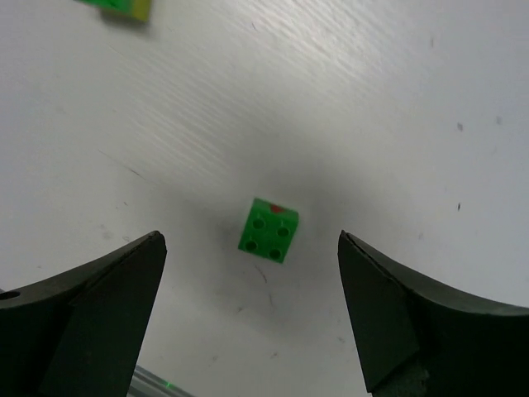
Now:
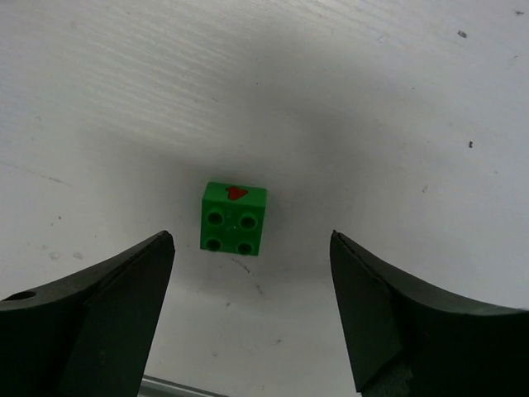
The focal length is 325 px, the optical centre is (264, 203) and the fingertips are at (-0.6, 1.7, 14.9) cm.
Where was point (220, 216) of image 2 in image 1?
[262, 222]
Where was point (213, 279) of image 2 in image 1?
[234, 282]
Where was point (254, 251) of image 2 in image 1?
[281, 259]
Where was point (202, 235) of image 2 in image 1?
[244, 236]
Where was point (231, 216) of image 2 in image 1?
[271, 224]
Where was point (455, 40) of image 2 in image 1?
[455, 130]
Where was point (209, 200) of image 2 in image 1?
[257, 209]
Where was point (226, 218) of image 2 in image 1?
[266, 225]
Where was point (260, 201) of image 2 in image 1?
[294, 218]
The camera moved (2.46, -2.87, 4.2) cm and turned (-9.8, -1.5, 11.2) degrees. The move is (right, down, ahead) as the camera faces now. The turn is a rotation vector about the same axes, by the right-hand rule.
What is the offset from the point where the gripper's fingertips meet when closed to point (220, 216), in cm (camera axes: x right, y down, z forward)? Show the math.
Same point in image 1: (262, 222)
Lens distortion: small
With the camera's turn undone = (262, 222) rotated by (9.8, 1.5, -11.2) degrees = (269, 166)
Shift in y = 166 − 216 = -50 px
Pixels from centre = 166 − 203 = -37 px
Depth = (focal length × move down − pixels from centre × move ahead) / shift = (325 × (-2.87) − (-37) × 4.2) / (-50) = (-932.75 − (-155.4)) / (-50) = -777.35 / (-50) = 15.5 cm
Right of the camera = (x − centre x) × depth / focal length = (220 − 264) × 15.5 / 325 = -2.1 cm
Down from the camera = (y − centre y) × depth / focal length = (216 − 203) × 15.5 / 325 = 0.6 cm
Offset = (right, down, depth) − fingertips = (-2.1, 0.6, 15.5) − (-0.6, 1.7, 14.9) = (-1.5, -1.1, 0.6) cm
Between the fingers? maybe
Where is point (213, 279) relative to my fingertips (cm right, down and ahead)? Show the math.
Same point in image 1: (234, 282)
Lens distortion: small
With the camera's turn undone = (234, 282) rotated by (9.8, 1.5, -11.2) degrees = (253, 229)
Shift in y = 229 − 279 = -50 px
Pixels from centre = 229 − 203 = 26 px
Depth = (focal length × move down − pixels from centre × move ahead) / shift = (325 × (-2.87) − 26 × 4.2) / (-50) = (-932.75 − 109.2) / (-50) = -1041.95 / (-50) = 20.8 cm
Right of the camera = (x − centre x) × depth / focal length = (213 − 264) × 20.8 / 325 = -3.3 cm
Down from the camera = (y − centre y) × depth / focal length = (279 − 203) × 20.8 / 325 = 4.9 cm
Offset = (right, down, depth) − fingertips = (-3.3, 4.9, 20.8) − (-0.6, 1.7, 14.9) = (-2.7, 3.2, 5.9) cm
Between the fingers? no
